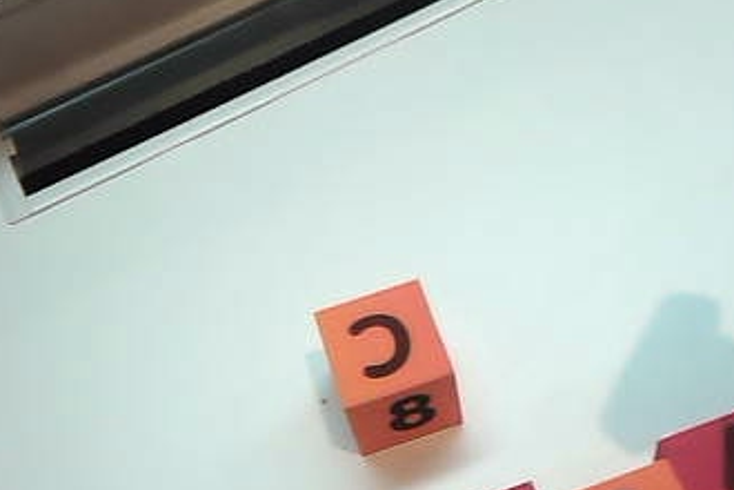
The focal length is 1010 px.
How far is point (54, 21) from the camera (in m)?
0.618
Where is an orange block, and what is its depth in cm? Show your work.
Pixel: (392, 368)
Edge pixels: (367, 294), (413, 436)
Span in the image = √((413 − 367)² + (436 − 294)²) = 149 px
Physical span ≈ 6.8 cm
Depth = focal length × physical span ÷ span in the image = 1010 × 6.8 ÷ 149 = 46.1 cm
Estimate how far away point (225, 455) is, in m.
0.476
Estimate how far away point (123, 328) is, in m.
0.525
